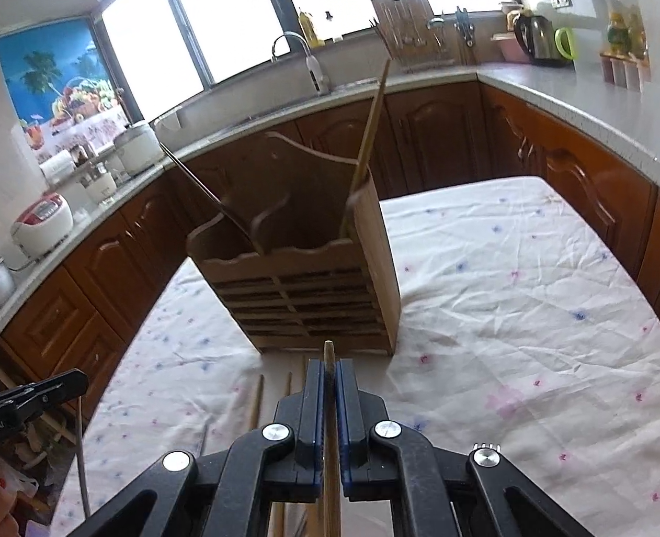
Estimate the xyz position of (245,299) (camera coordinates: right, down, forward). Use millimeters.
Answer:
(-72, 26, 268)

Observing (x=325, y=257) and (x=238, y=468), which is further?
(x=325, y=257)

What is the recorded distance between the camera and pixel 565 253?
276 mm

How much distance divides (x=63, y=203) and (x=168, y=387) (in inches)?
46.78

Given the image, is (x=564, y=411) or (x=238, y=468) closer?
(x=238, y=468)

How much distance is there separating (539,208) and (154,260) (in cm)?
140.0

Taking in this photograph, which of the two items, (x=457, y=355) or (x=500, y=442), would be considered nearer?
(x=500, y=442)

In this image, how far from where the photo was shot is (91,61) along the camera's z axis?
1454 millimetres

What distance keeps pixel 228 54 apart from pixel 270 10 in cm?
39.5

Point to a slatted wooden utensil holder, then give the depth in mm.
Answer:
[298, 292], 245 mm

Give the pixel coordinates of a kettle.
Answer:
[536, 38]

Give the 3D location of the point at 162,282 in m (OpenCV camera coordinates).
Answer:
(-0.752, 0.056, 1.316)

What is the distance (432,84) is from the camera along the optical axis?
0.970m

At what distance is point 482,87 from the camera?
2.954ft

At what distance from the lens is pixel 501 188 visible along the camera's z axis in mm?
414

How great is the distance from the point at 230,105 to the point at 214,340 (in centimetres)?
175.5

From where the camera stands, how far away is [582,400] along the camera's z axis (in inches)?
6.46

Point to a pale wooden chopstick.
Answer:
[328,353]

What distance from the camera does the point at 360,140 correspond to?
116.5cm

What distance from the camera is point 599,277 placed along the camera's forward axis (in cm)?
23.5
